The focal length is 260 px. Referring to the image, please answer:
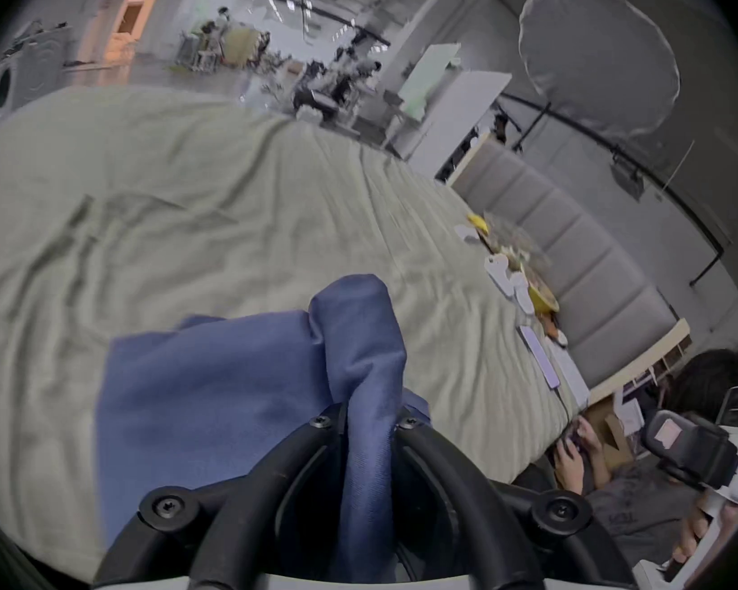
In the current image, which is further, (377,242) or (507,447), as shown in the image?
(377,242)

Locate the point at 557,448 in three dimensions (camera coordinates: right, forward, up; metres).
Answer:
(0.456, 0.433, -0.372)

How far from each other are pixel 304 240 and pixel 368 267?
0.096 meters

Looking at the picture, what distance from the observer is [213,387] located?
135 millimetres

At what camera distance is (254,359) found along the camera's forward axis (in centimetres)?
15.2

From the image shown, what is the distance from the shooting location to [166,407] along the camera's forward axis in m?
0.115

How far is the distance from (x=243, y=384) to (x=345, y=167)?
60.2cm

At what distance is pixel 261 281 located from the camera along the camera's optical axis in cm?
24.5

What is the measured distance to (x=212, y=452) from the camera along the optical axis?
0.377ft

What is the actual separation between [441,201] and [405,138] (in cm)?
341.9

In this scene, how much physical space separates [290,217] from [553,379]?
1.979 feet

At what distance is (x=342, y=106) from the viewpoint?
3425 mm

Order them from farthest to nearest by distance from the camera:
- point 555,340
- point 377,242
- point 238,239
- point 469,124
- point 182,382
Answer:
1. point 469,124
2. point 555,340
3. point 377,242
4. point 238,239
5. point 182,382

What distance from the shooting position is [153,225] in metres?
0.206

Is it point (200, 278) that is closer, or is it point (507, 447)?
point (200, 278)

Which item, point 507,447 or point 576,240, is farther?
point 576,240

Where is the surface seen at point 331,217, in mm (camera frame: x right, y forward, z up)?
(-60, 400, 126)

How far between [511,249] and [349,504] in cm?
85.7

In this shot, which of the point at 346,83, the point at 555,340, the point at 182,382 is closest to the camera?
the point at 182,382

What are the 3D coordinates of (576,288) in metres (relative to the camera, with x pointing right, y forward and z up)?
(0.665, 0.644, 0.021)

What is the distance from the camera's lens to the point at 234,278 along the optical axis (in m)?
0.229

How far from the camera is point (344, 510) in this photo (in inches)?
2.79

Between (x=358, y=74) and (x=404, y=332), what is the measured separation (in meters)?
4.229
